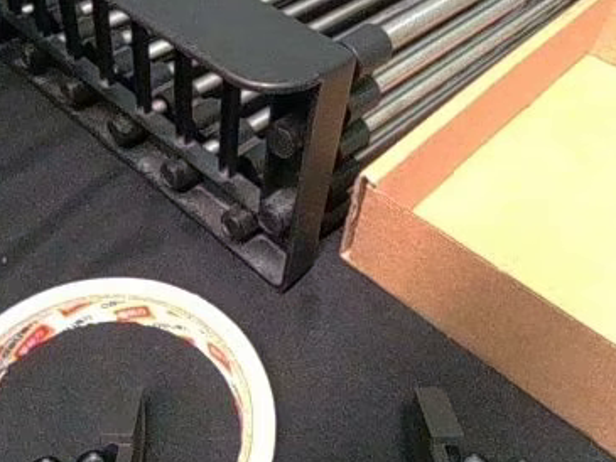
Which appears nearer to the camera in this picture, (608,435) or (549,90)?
(608,435)

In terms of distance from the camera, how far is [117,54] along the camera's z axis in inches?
10.95

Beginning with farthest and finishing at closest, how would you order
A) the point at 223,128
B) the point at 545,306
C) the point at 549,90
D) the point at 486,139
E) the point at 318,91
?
the point at 549,90 → the point at 486,139 → the point at 223,128 → the point at 545,306 → the point at 318,91

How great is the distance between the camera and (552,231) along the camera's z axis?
251 mm

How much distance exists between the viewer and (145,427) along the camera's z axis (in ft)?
0.599

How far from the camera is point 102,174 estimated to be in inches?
9.71

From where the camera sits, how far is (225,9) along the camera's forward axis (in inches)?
6.66

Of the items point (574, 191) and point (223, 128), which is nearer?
point (223, 128)

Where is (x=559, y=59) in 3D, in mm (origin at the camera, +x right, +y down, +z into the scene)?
(112, -77, 302)

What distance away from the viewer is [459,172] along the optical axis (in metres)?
0.268

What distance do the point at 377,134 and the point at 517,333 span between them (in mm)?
76

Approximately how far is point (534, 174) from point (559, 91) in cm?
6.4

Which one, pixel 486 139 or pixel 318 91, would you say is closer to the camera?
pixel 318 91

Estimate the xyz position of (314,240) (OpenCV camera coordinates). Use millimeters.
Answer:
(2, 3, 212)

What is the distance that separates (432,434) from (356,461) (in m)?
0.026

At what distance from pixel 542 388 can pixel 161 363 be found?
112 mm

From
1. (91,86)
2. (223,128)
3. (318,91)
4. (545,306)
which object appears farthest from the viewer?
(91,86)

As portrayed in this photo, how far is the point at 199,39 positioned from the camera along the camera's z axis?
15.9 cm

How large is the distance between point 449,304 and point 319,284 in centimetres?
4.3

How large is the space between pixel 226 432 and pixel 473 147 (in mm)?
151

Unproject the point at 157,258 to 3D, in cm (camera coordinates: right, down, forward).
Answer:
(-5.1, 0.9, 22.3)

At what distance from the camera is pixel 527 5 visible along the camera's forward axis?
0.886ft

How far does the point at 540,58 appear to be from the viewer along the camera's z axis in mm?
276
